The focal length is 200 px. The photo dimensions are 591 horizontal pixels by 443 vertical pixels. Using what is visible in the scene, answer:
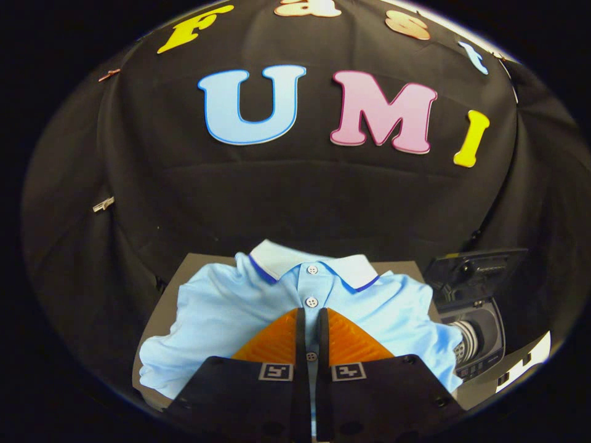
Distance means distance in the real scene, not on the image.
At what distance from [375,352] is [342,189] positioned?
0.627 meters

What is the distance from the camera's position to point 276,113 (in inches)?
20.05

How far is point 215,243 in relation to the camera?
31.67 inches

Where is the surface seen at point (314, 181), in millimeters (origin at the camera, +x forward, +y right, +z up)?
(644, 59, 149)

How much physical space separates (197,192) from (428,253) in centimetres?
107.9

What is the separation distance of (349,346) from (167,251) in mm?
1008

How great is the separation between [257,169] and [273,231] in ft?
0.903

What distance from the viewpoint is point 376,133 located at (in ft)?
1.771

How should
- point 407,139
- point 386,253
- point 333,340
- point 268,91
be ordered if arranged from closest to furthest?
point 333,340, point 268,91, point 407,139, point 386,253

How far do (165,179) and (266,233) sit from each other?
464mm

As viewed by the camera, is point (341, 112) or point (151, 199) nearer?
point (341, 112)

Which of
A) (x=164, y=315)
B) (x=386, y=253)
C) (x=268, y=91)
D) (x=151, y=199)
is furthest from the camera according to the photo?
(x=386, y=253)

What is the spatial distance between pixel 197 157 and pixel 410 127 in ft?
2.318

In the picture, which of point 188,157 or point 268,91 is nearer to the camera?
point 268,91

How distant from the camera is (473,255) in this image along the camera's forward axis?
266 millimetres

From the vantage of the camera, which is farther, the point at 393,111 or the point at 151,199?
the point at 151,199

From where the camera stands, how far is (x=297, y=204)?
694mm

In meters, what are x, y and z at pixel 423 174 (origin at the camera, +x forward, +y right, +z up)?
(0.611, 0.460, 0.205)

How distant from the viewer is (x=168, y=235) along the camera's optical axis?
782mm

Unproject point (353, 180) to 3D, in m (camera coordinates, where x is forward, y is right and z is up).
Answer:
(0.638, 0.191, 0.158)

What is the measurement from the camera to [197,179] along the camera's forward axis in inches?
24.86

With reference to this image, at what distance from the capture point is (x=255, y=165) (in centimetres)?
60.9

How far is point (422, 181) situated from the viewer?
0.627 m
